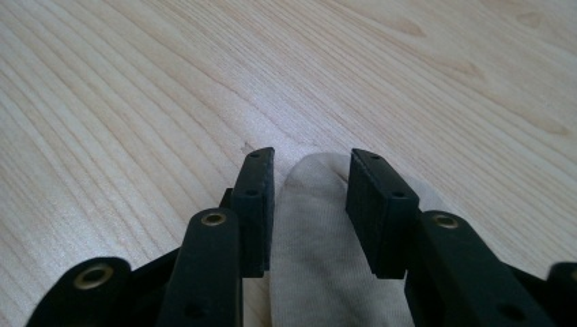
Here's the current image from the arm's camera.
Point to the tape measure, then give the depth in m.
I can't answer that: there isn't a tape measure in the photo.
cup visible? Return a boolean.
False
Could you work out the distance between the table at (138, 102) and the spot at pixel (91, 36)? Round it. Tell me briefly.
Best guess: 0.05 metres.
